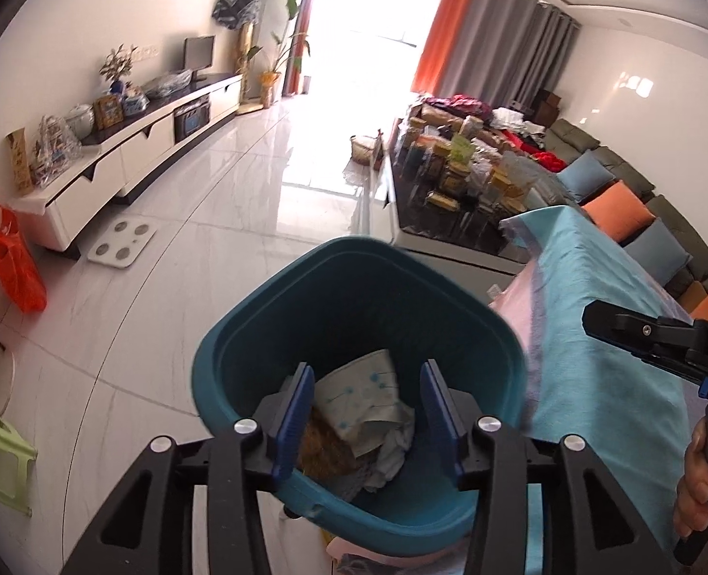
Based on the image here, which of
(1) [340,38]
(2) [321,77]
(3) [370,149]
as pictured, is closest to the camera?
(3) [370,149]

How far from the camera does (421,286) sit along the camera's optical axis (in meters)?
0.248

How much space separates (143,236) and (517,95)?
3856 mm

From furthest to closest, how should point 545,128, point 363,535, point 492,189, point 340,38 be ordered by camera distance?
point 340,38 > point 545,128 > point 492,189 > point 363,535

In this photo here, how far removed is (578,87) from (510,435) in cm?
386.3

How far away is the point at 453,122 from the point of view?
1.709 m

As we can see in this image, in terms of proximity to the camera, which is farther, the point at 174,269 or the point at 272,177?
the point at 272,177

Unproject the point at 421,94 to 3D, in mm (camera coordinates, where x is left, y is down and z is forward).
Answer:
(-684, -2036, 2598)

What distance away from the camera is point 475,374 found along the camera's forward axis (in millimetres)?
241

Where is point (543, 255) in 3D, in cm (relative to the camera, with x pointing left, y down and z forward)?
(-23.9, -4.2, 31.9)

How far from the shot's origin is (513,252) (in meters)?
0.823

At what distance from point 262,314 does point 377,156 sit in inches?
66.09

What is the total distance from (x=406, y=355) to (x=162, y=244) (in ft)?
3.873

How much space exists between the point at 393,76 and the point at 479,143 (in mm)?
2651

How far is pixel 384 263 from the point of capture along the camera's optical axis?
248 millimetres

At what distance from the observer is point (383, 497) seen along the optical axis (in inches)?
8.42

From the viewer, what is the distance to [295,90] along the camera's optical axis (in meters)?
2.851

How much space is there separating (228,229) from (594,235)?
1.273 m

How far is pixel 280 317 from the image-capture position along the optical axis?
0.211 meters

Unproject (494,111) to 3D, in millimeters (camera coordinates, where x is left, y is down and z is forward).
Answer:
(-1365, -1750, 2319)

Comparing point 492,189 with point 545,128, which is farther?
point 545,128

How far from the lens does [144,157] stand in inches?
46.10

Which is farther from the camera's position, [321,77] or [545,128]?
[321,77]
